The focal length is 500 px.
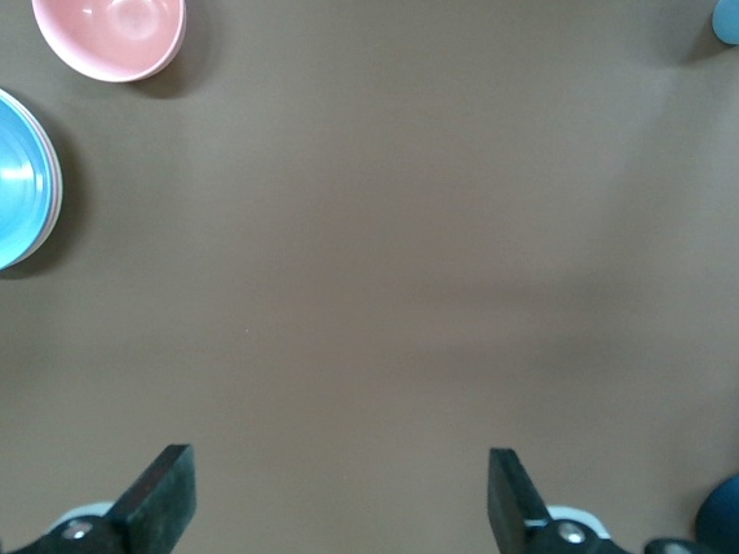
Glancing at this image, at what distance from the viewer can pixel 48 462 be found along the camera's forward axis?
60.9cm

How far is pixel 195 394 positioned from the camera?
1.946 ft

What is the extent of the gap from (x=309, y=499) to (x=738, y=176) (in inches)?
24.85

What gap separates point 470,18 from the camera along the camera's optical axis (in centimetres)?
51.3

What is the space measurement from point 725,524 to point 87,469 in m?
0.782

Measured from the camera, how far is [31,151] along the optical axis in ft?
1.710

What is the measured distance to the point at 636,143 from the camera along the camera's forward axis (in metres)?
0.540

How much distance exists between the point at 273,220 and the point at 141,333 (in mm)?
204

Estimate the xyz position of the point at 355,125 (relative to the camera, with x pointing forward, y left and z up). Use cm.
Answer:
(53.2, 1.4, 16.1)

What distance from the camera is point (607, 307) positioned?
0.577m

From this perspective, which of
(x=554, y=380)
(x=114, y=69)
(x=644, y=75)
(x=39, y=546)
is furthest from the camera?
(x=554, y=380)

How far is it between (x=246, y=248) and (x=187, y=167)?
0.106 m

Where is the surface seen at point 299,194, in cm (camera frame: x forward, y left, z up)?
(54.6, 7.6, 9.0)

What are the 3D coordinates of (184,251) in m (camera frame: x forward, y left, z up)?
(0.558, 0.206, 0.029)

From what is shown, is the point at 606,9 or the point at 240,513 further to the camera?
the point at 240,513

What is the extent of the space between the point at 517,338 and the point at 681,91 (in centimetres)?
32.4

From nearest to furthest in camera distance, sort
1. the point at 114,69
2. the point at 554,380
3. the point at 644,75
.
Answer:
the point at 114,69 → the point at 644,75 → the point at 554,380

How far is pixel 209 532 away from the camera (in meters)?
0.632

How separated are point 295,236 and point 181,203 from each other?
0.128 metres

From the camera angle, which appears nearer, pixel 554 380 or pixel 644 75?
pixel 644 75

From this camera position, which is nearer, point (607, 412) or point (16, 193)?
point (16, 193)

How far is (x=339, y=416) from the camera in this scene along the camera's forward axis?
0.601 metres

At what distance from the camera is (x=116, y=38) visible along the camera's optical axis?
19.73 inches
